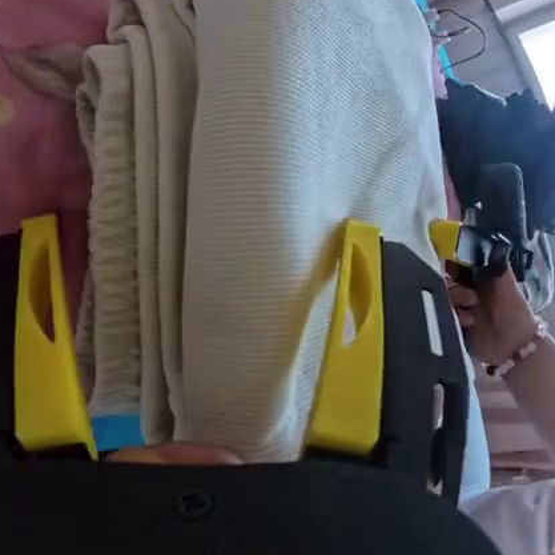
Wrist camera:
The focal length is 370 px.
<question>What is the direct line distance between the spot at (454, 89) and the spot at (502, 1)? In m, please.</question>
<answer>about 2.064 m</answer>
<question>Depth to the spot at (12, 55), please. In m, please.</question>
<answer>about 0.150 m</answer>
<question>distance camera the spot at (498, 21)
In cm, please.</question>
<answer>about 206.4 cm</answer>
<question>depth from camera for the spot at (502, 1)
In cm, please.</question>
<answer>about 200.3 cm</answer>
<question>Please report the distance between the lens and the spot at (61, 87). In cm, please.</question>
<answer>about 17.7 cm</answer>
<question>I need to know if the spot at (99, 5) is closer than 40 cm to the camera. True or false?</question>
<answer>true</answer>
